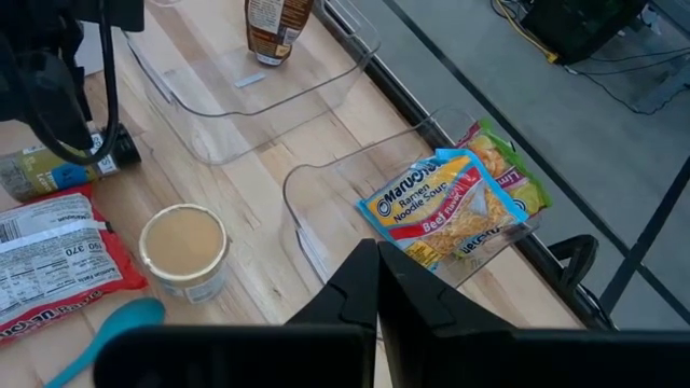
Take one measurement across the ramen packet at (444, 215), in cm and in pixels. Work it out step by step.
Actual span ≈ 9.9 cm
Opposite edges: (410, 166), (464, 243)
Span in the image = √((464 − 410)² + (243 − 166)²) = 94 px
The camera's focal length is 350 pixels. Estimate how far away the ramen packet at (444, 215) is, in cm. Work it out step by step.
Depth = focal length × actual span / span in the image = 350 × 9.9 / 94 = 36.9 cm
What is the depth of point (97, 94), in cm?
39.5
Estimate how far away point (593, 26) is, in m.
2.263
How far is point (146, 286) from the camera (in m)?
0.326
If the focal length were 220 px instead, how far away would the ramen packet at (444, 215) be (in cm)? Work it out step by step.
Depth = focal length × actual span / span in the image = 220 × 9.9 / 94 = 23.2 cm
